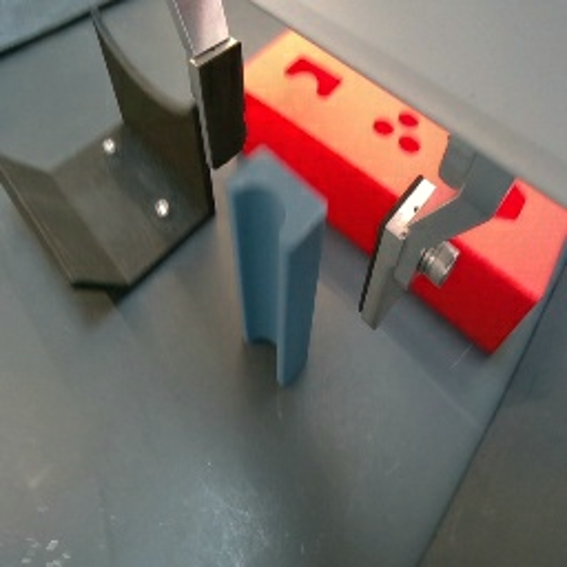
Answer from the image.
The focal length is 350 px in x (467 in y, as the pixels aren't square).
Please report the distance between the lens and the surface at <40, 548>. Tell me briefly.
Maybe 0.171 m.
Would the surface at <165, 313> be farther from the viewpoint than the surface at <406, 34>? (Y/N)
Y
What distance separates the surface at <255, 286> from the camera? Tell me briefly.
About 0.186 m.
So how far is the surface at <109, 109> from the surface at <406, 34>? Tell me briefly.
~0.326 m
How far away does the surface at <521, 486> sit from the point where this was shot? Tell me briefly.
About 0.160 m from the camera.
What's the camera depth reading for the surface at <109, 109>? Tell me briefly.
I'd say 0.324 m.
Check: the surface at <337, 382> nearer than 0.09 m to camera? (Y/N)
N
